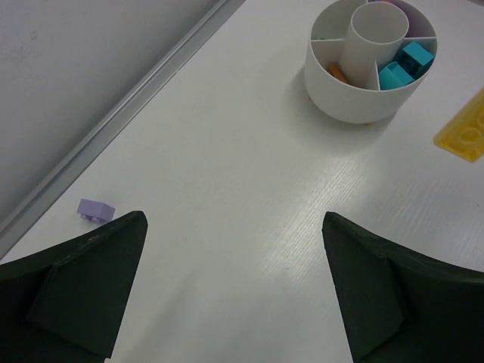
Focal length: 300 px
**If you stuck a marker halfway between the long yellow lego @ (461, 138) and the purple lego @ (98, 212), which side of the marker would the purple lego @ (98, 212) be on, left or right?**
left

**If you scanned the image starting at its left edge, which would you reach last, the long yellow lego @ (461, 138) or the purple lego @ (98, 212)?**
the long yellow lego

